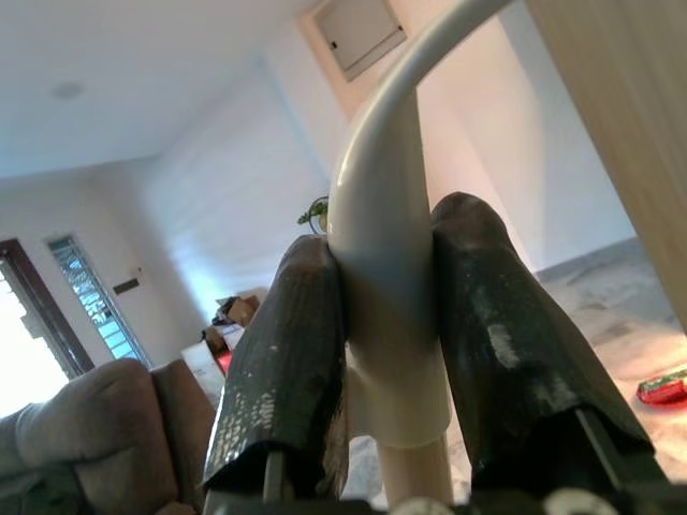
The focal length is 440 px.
Compare point (x=397, y=436) with point (x=381, y=196): which one is closer to the camera? Point (x=381, y=196)
Find the depth of point (x=432, y=336). In millimetres, please. 87mm
What's the spatial distance between point (x=381, y=196) and point (x=376, y=164)? In millimetres, please. 6mm
How far away from the viewer does point (x=377, y=351) sit? In millimetres, please. 90mm
How far does point (x=376, y=164) lie from the point of view of this shot? In millimetres, please. 74mm
